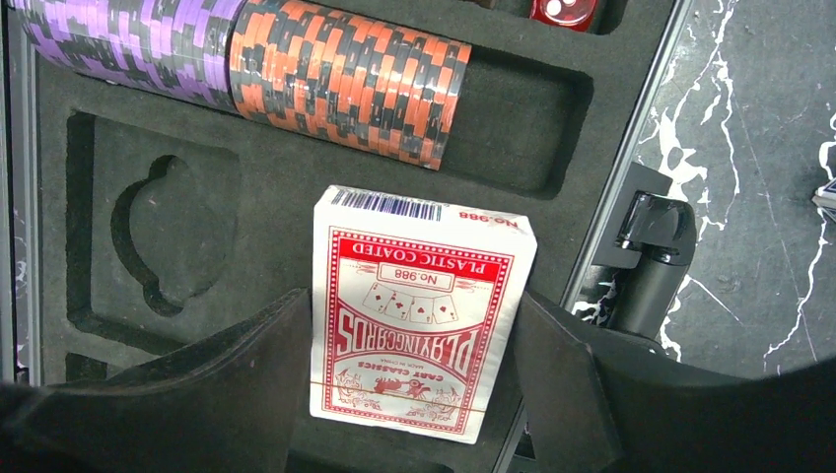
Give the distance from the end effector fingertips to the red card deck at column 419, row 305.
Approximately 0.6 inches

